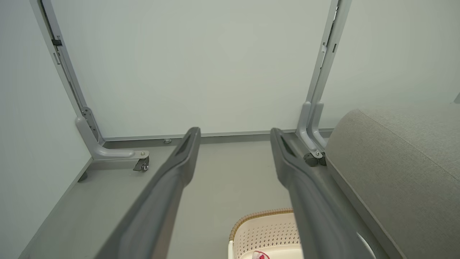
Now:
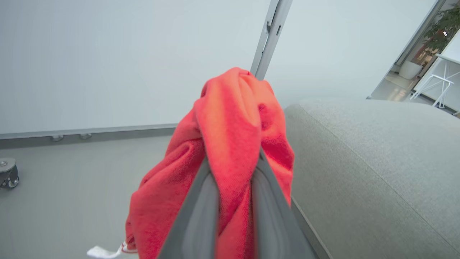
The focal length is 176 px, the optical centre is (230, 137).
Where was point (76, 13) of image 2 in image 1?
[189, 60]
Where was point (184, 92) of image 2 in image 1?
[255, 107]
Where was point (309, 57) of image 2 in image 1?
[369, 66]
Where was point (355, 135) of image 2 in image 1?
[414, 131]
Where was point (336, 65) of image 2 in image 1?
[403, 70]
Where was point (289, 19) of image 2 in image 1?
[344, 37]
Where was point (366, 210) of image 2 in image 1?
[425, 195]
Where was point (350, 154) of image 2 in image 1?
[408, 147]
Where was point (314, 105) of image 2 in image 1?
[373, 108]
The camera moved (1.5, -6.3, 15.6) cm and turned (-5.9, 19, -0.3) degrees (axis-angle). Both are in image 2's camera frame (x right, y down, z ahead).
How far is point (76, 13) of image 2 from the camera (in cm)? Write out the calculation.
Same point in image 1: (189, 60)
Lens distortion: too large to triangulate
Depth by eye ≈ 40.8 cm
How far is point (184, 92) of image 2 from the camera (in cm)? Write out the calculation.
Same point in image 1: (255, 107)
Lens distortion: small
With the camera's turn undone = (255, 107) rotated by (5.9, -19, 0.3) degrees = (196, 87)
Shift in x = 196 - 184 = 12 px
Pixels from centre = 196 - 230 = -34 px
Depth = (focal length * move right - pixels from centre * move ahead) / shift = (176 * 1.5 - (-34) * 15.6) / 12 = (264 - (-530.4)) / 12 = 794.4 / 12 = 66.2 cm
